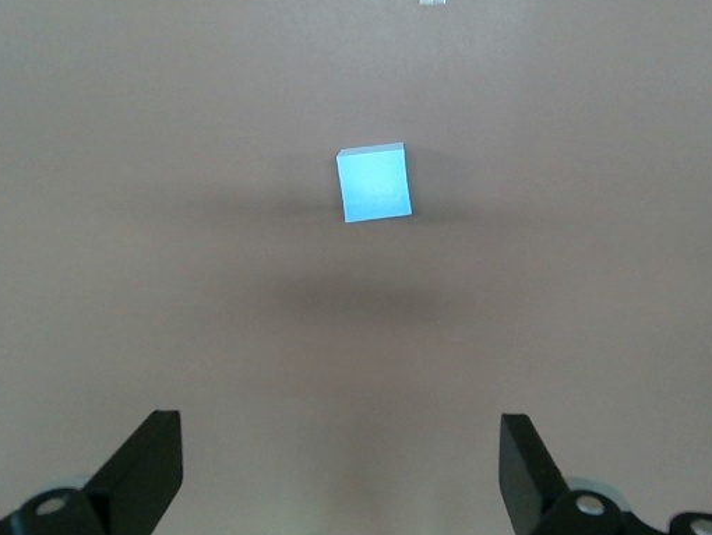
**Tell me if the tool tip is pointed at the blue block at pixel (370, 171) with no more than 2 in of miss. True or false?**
false

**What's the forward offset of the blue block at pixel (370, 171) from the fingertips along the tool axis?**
approx. 324 mm

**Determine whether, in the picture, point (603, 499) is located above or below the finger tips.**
below

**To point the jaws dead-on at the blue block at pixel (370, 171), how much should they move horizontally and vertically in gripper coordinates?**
4 mm right, 77 mm up

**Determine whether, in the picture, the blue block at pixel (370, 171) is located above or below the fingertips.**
above

